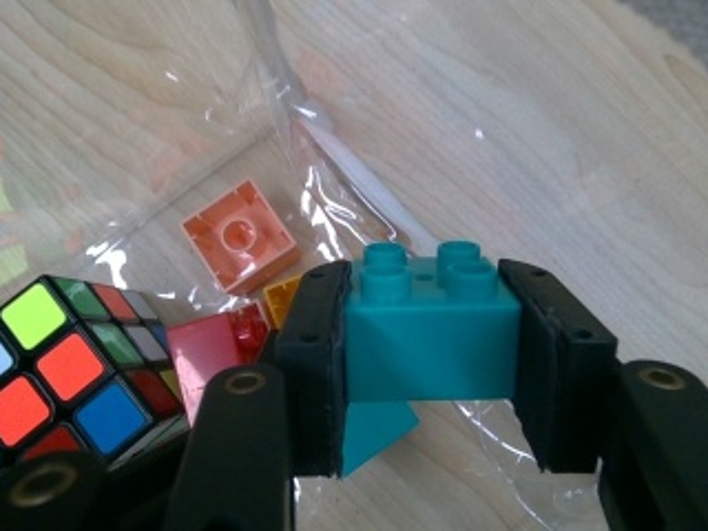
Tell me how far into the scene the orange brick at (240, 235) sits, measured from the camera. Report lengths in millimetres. 175
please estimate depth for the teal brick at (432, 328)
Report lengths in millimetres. 91
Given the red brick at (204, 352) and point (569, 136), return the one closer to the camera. red brick at (204, 352)
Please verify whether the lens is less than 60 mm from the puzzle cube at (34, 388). No.
